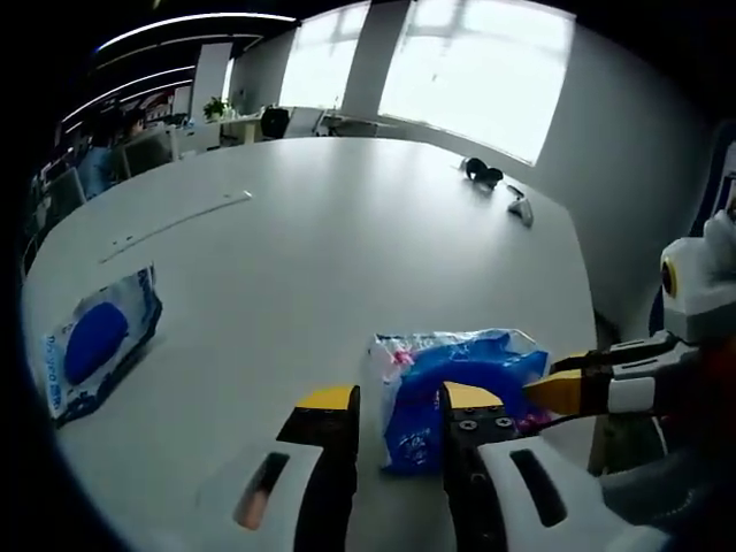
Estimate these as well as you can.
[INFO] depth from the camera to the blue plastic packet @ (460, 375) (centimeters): 14.8
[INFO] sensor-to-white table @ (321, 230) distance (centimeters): 30.9
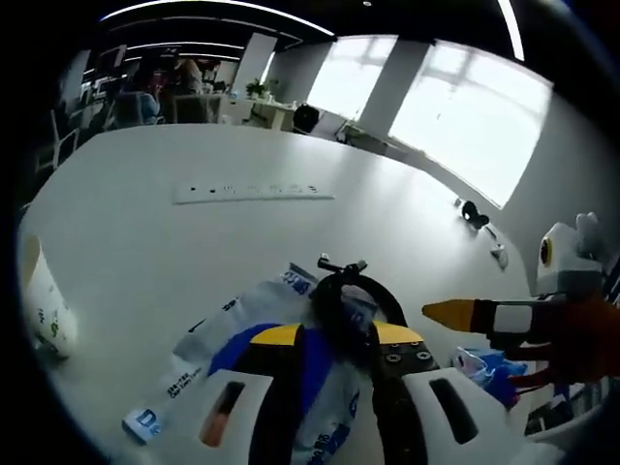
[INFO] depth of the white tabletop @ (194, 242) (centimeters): 19.0
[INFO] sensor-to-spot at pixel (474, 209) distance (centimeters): 81.7
